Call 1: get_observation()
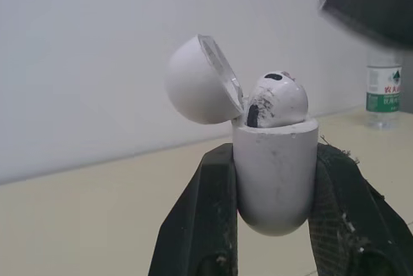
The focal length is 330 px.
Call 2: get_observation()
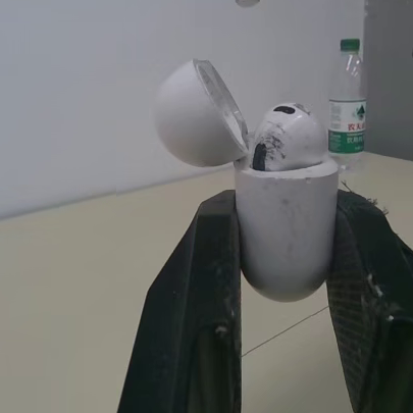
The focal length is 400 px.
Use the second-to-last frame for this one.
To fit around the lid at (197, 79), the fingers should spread 1.6 cm.
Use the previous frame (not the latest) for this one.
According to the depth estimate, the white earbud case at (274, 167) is 7.4 cm from the camera.
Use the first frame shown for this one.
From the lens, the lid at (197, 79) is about 7.2 cm away.
